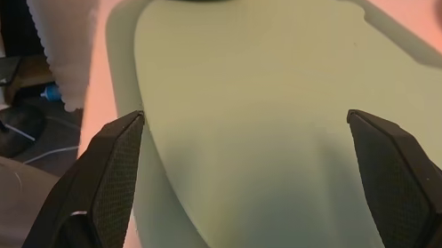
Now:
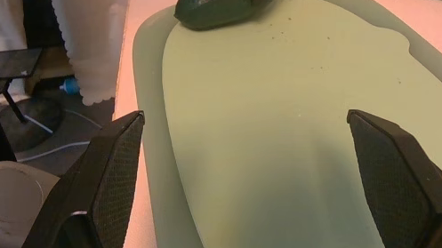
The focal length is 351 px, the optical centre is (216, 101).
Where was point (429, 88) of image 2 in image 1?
[382, 49]
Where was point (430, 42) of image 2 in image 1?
[385, 11]
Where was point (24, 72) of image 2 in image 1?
[3, 80]
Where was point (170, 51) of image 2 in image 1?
[139, 29]
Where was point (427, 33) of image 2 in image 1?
[382, 3]
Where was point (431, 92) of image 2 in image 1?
[384, 51]
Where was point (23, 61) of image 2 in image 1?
[2, 69]
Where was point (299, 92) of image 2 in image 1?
[261, 58]
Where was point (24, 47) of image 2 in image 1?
[2, 55]
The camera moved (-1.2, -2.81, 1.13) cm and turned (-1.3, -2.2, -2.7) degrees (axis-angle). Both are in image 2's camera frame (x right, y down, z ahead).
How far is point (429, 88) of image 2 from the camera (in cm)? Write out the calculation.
Same point in image 1: (382, 49)
Lens distortion: small
Without the rotation = (382, 49) rotated by (1.3, 2.2, 2.7) degrees = (402, 48)
Shift in y = 48 - 88 = -40 px
Pixels from centre = 48 - 101 = -53 px
Depth = (focal length * move down - pixels from centre * move ahead) / shift = (351 * (-2.81) - (-53) * 1.13) / (-40) = (-986.31 - (-59.89)) / (-40) = -926.42 / (-40) = 23.2 cm
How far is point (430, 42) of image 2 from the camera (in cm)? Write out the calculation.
Same point in image 1: (385, 11)
Lens distortion: small
Without the rotation = (385, 11) rotated by (1.3, 2.2, 2.7) degrees = (407, 9)
Shift in y = 9 - 42 = -33 px
Pixels from centre = 9 - 101 = -92 px
Depth = (focal length * move down - pixels from centre * move ahead) / shift = (351 * (-2.81) - (-92) * 1.13) / (-33) = (-986.31 - (-103.96)) / (-33) = -882.35 / (-33) = 26.7 cm
